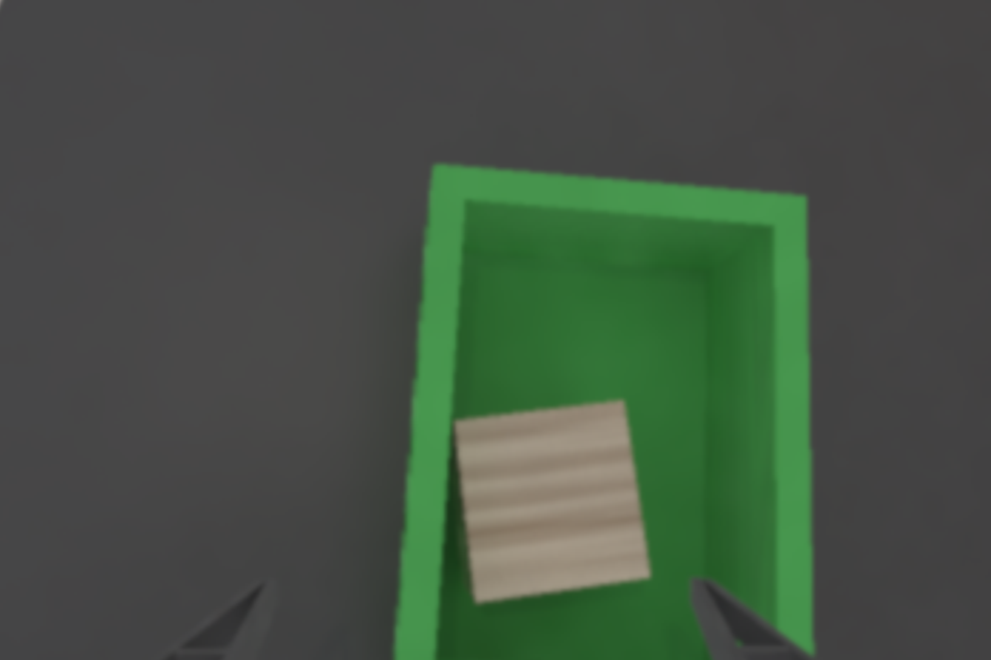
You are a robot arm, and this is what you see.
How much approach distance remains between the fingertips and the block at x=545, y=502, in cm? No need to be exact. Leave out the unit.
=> 5
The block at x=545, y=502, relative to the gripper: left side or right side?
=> right
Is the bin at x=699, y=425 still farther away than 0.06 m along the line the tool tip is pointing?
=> Yep
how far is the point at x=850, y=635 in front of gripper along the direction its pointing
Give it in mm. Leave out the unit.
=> 84
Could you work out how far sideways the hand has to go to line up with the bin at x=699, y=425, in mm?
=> right: 56
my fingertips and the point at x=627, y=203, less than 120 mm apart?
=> Yep
